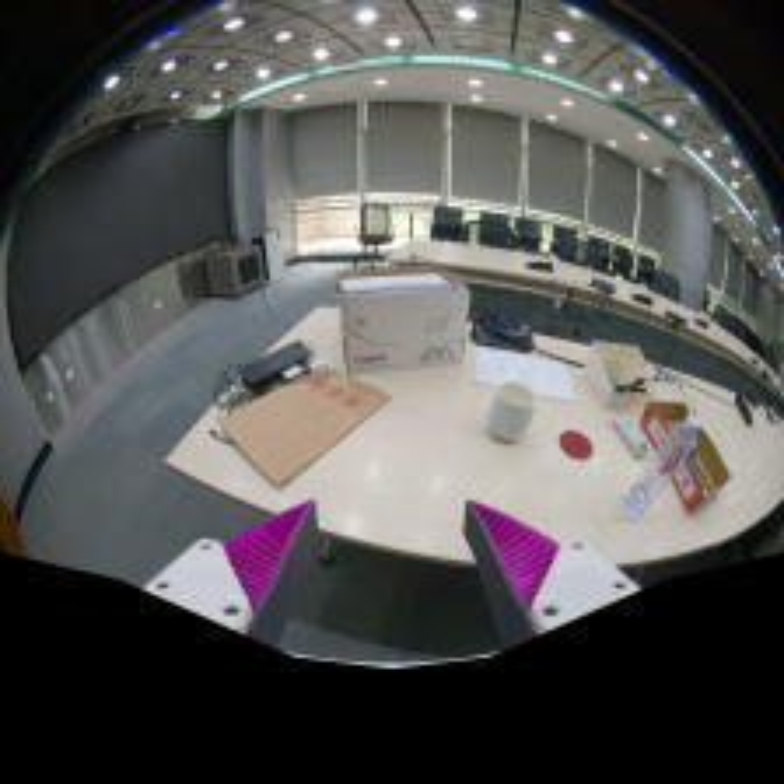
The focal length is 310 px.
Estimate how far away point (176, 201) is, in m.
2.325
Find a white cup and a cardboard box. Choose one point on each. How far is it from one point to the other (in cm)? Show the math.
White cup: pixel (512, 407), depth: about 55.3 cm
Cardboard box: pixel (404, 323), depth: about 72.7 cm
Difference across the image: about 28.0 cm
Depth difference = 72.7 - 55.3 = 17.4 cm
Straight-line distance = sqrt(difference across the image^2 + depth difference^2) = sqrt(28.0^2 + 17.4^2) = 33.0 cm
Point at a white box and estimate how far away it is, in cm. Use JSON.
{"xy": [607, 365], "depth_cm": 73.5}
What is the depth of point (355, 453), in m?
0.582
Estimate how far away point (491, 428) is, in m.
0.603
